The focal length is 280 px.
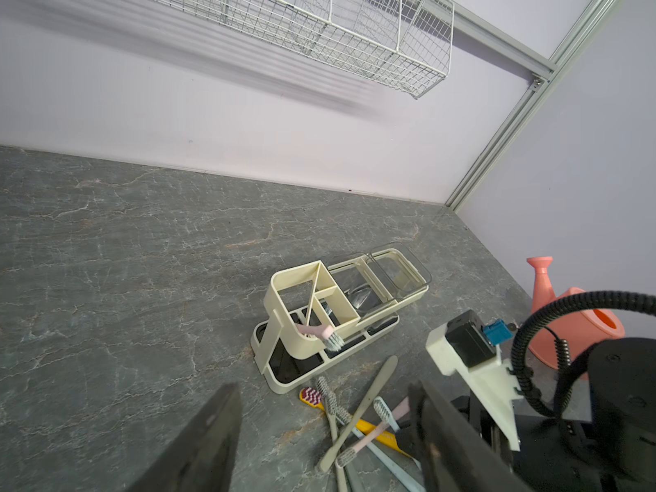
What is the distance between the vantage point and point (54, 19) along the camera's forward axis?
370mm

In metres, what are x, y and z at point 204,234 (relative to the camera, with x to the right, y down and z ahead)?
(-0.198, -0.018, 0.438)

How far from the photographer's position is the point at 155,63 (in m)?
0.44

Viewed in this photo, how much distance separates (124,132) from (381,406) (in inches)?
22.82

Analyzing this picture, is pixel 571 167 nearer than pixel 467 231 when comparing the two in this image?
Yes

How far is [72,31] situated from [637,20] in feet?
3.42

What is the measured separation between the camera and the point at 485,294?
619 millimetres

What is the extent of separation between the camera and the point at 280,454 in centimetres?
28.0

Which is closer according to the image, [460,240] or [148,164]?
[148,164]

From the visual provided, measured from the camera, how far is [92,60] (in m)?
0.41

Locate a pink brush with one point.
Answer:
[313,330]

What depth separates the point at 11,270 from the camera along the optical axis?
0.30m

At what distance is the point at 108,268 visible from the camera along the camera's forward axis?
1.122 ft

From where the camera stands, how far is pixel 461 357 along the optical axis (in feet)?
0.74

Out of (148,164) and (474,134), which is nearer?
(148,164)

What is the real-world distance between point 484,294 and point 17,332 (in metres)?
0.74

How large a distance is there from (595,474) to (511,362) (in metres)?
0.07

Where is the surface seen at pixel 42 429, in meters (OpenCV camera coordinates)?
(-0.241, 0.145, 0.228)
